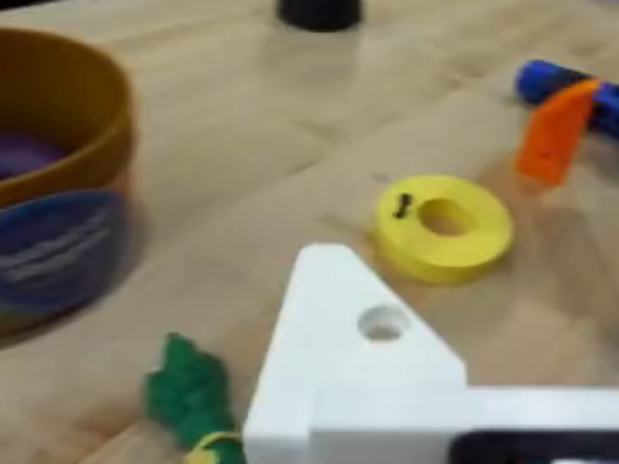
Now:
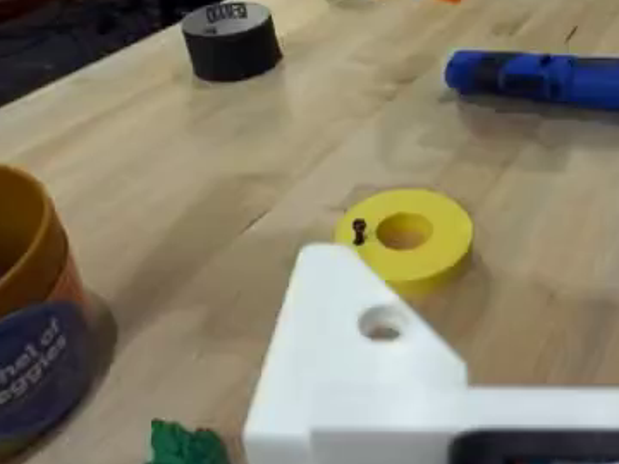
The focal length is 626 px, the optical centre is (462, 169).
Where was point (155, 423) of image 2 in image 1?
[171, 336]
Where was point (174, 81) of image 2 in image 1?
[254, 15]
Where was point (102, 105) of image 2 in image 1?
[181, 20]
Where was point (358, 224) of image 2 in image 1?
[404, 198]
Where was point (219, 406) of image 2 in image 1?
[231, 338]
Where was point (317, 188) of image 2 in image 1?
[368, 153]
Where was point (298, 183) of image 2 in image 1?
[351, 143]
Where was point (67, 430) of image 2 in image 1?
[85, 316]
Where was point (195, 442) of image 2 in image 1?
[202, 364]
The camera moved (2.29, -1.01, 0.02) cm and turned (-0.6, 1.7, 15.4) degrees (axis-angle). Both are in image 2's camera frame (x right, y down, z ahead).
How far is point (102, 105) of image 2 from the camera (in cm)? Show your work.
Same point in image 1: (181, 20)
Lens distortion: small
Without the rotation = (181, 20) rotated by (0.6, -1.7, -15.4) degrees = (127, 95)
Shift in x = 127 - 102 = 25 px
Pixels from centre = 127 - 462 = -335 px
Depth = (focal length * move right - pixels from centre * move ahead) / shift = (626 * 2.29 - (-335) * 0.02) / 25 = (1433.54 - (-6.7)) / 25 = 1440.24 / 25 = 57.6 cm
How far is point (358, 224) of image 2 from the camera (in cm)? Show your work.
Same point in image 1: (404, 198)
Lens distortion: small
Without the rotation = (404, 198) rotated by (0.6, -1.7, -15.4) degrees = (394, 208)
Shift in x = 394 - 358 = 36 px
Pixels from centre = 394 - 462 = -68 px
Depth = (focal length * move right - pixels from centre * move ahead) / shift = (626 * 2.29 - (-68) * 0.02) / 36 = (1433.54 - (-1.36)) / 36 = 1434.9 / 36 = 39.9 cm
